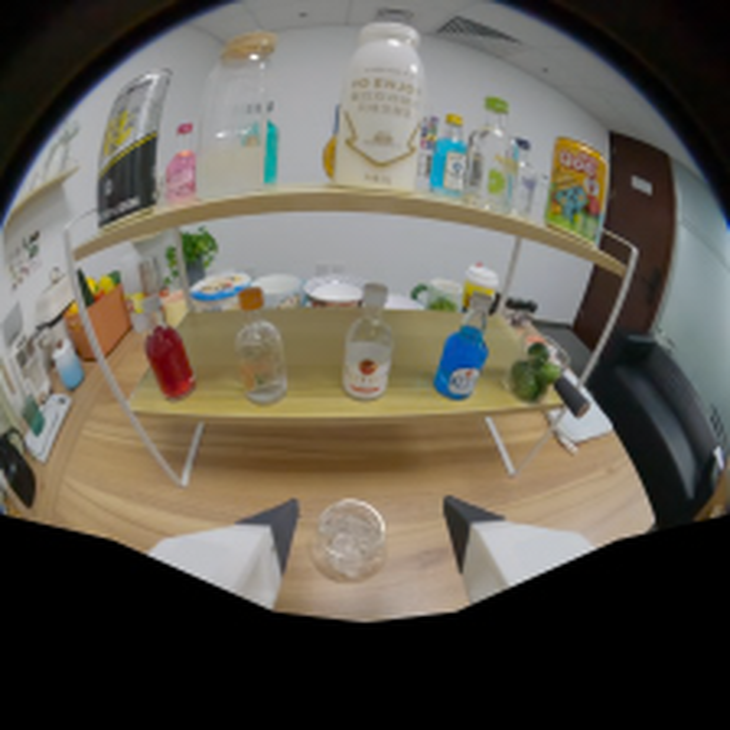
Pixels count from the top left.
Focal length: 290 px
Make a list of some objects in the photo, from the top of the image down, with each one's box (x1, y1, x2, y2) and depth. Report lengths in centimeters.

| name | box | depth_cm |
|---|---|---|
| clear glass bottle | [463, 98, 508, 212] | 13.0 |
| clear glass bottle | [430, 114, 466, 199] | 21.9 |
| pink bottle | [166, 124, 196, 205] | 18.6 |
| two-tier wooden shelf | [65, 186, 635, 486] | 31.9 |
| yellow snack can | [463, 261, 499, 310] | 63.6 |
| clear glass bottle | [342, 284, 394, 401] | 21.3 |
| clear glass bottle | [235, 287, 287, 404] | 20.0 |
| blue liquid bottle | [433, 293, 492, 401] | 22.9 |
| red liquid bottle | [147, 326, 196, 401] | 20.0 |
| clear glass cup | [502, 329, 570, 404] | 24.3 |
| clear glass cup | [310, 499, 388, 583] | 24.3 |

